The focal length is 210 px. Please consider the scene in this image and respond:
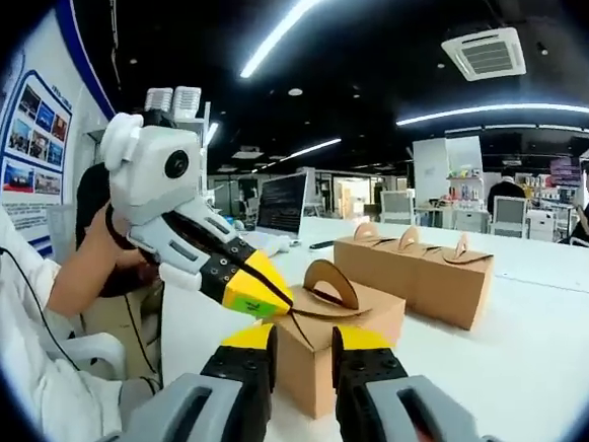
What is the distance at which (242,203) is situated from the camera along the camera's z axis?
5.731 meters

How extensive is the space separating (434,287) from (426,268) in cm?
3.0

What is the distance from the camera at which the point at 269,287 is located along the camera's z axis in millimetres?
157

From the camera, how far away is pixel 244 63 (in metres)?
2.181

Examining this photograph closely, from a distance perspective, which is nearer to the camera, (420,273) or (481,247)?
(420,273)

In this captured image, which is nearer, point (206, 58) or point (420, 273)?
point (420, 273)

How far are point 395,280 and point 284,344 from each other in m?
0.228

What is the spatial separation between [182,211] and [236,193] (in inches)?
228.16

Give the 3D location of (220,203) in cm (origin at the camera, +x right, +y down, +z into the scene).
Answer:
(-206.8, -50.1, 571.4)

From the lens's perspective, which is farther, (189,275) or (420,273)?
(420,273)

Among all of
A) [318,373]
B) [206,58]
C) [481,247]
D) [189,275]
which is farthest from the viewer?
[206,58]

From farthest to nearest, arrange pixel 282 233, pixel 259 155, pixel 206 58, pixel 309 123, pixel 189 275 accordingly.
1. pixel 259 155
2. pixel 309 123
3. pixel 206 58
4. pixel 282 233
5. pixel 189 275

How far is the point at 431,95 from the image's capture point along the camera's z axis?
2528 mm

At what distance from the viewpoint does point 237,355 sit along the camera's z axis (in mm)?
76

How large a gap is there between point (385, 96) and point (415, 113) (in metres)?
0.844

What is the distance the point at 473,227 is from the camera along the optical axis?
2.143m

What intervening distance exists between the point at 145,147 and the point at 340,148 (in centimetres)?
538.9

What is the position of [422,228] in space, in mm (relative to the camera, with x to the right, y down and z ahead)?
(659, 36, 965)

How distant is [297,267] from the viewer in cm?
51.2

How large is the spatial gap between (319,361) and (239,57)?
297.2cm

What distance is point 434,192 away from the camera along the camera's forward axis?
4.248 meters

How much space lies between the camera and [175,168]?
5.59 inches

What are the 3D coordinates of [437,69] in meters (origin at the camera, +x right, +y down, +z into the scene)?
(1.893, -2.086, 1.841)
